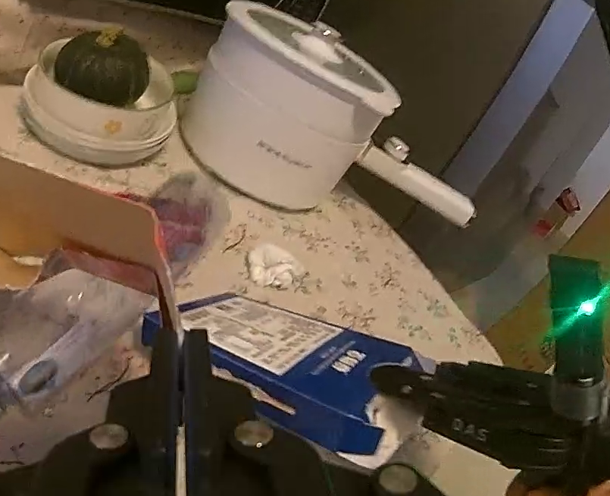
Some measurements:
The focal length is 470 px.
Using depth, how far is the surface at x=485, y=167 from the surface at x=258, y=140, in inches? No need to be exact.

About 16 inches.

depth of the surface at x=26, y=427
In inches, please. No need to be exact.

About 9 inches.

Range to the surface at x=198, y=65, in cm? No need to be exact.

About 66 centimeters.

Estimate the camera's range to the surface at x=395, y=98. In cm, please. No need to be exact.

About 53 centimeters.

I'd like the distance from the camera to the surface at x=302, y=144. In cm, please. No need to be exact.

About 49 centimeters.

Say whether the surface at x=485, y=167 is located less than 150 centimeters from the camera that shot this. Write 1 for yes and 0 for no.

1

